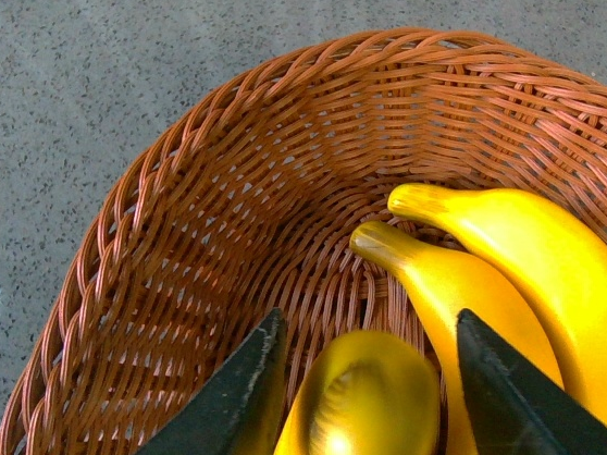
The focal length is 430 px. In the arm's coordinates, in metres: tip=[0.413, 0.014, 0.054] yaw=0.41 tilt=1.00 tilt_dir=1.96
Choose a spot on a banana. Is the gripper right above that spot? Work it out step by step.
Banana: pixel (362, 409)
Spot straight below the gripper: (365, 331)
Offset right in the picture ≈ -0.003 m
Offset up in the picture ≈ -0.019 m
Picture right, in the arm's axes = (cos(yaw), sin(yaw)) = (cos(0.41), sin(0.41)) = (0.917, 0.399)
Picture up, in the arm's axes = (-sin(yaw), cos(yaw)) = (-0.399, 0.917)
Move = offset right * picture right + offset up * picture up = -0.003 * (0.917, 0.399) + (-0.019) * (-0.399, 0.917) = (0.005, -0.019) m
Goal = tip + move = (0.413, 0.014) + (0.005, -0.019) = (0.418, -0.005) m
Length of the move = sqrt(0.005^2 + (-0.019)^2) = 0.01965 m
Lined up (within 0.02 m)? 0.01965 < 0.02, so yes
